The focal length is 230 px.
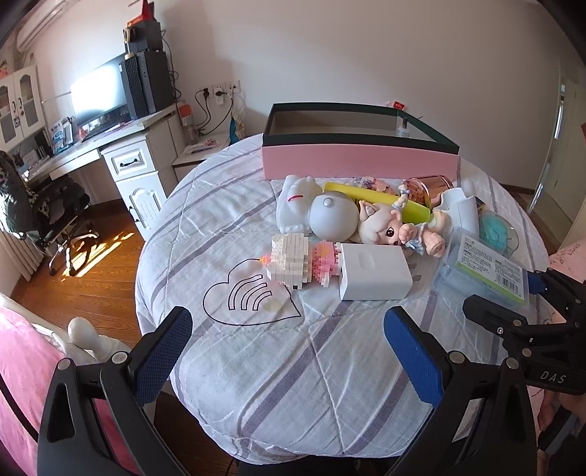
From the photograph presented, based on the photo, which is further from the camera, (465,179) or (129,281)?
(129,281)

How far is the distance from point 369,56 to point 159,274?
1.585 metres

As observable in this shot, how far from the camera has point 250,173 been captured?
304mm

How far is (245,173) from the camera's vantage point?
30.3cm

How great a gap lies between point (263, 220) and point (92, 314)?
1315 mm

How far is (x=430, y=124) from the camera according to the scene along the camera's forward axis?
1355 millimetres

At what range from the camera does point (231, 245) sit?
20.0 centimetres

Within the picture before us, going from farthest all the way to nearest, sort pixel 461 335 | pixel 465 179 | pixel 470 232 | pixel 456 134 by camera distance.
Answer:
pixel 456 134 > pixel 465 179 > pixel 470 232 > pixel 461 335

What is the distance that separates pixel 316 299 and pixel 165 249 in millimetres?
149

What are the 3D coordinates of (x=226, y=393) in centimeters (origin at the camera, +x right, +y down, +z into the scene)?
(-3.9, 9.4, 11.2)

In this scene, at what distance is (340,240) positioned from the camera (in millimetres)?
184

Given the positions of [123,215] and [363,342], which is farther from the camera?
[123,215]

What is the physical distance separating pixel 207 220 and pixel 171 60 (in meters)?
1.454

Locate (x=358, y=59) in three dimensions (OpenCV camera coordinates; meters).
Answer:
(0.417, -1.107, 1.080)

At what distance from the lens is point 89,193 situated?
1.512 metres

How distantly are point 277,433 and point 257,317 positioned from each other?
0.079m

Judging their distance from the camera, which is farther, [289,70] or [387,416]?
[289,70]

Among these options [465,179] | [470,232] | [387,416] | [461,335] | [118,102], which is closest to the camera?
[387,416]

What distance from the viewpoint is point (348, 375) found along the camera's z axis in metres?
0.116

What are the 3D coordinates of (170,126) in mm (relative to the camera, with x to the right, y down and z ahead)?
(-661, -614, 1029)

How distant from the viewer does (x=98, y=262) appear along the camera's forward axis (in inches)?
44.90

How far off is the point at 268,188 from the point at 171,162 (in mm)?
1073

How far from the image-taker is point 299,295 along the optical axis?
16.1cm
